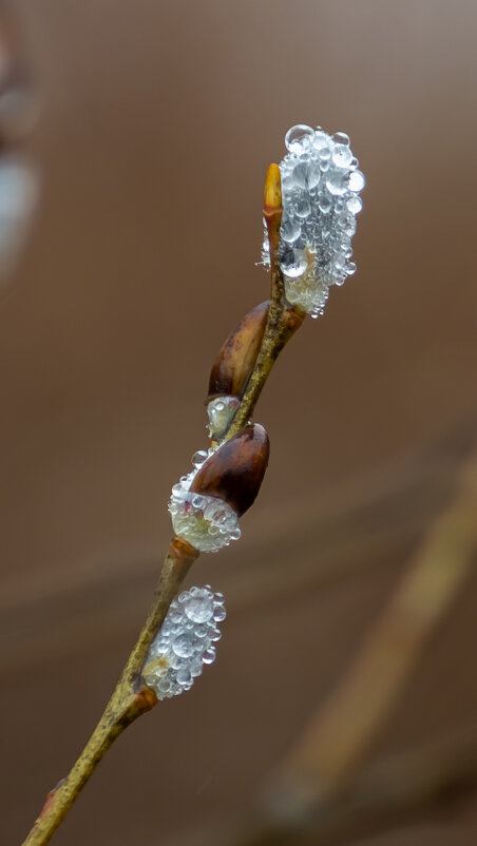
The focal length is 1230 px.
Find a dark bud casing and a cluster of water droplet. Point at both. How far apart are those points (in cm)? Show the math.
Dark bud casing: at (239, 354), depth ~ 9.3 cm
Cluster of water droplet: at (317, 215), depth ~ 9.1 cm
Offset in the image plane ~ 1.2 cm
Depth offset = 9.3 - 9.1 = 0.2 cm
Total distance = sqrt(offset in the image plane**2 + depth offset**2) = sqrt(1.2**2 + 0.2**2) = 1.2 cm
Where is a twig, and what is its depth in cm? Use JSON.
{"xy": [176, 555], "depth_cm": 9.0}
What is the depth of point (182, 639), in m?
0.10
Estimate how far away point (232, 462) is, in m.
0.09
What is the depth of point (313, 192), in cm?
9.0
